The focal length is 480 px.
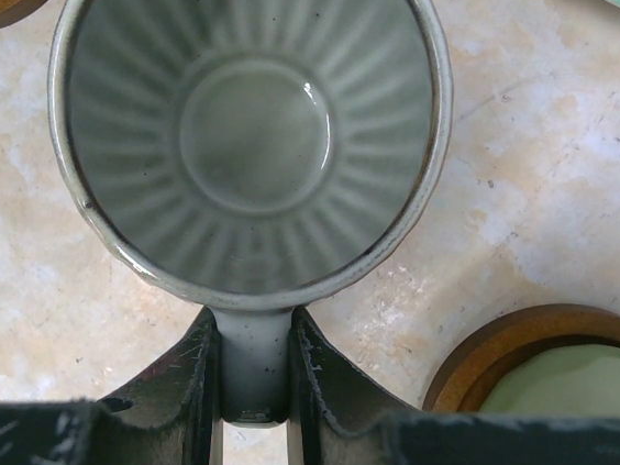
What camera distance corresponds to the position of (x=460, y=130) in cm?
18.7

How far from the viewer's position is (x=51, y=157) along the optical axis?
0.184 metres

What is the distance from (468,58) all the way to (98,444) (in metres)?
0.186

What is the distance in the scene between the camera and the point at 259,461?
202 mm

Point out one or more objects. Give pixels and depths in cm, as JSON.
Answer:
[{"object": "ribbed silvery-grey cup", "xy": [252, 133], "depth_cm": 13.9}, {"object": "pale green cup", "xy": [598, 391], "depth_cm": 14.8}]

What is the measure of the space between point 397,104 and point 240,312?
0.064m

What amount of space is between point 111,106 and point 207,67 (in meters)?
0.032

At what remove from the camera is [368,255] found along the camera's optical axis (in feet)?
0.353

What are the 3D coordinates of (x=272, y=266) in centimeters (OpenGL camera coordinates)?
(-1.0, -0.9, -12.2)

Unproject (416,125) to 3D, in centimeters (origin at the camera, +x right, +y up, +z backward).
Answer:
(2.5, 2.5, -11.6)

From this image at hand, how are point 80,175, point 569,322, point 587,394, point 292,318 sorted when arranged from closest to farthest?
point 80,175
point 292,318
point 587,394
point 569,322

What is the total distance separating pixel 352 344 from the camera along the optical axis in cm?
19.6

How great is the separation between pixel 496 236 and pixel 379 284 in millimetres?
49

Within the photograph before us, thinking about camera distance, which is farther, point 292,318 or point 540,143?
point 540,143

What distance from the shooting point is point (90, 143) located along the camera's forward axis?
104mm

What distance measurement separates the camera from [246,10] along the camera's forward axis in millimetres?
123

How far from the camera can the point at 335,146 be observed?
0.458 feet
